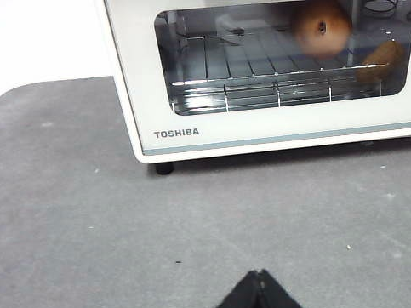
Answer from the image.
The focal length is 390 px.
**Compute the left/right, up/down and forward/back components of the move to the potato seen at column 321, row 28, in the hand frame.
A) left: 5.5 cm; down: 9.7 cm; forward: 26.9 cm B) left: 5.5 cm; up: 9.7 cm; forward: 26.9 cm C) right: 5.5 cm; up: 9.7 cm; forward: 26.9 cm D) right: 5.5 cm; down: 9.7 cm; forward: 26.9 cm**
C

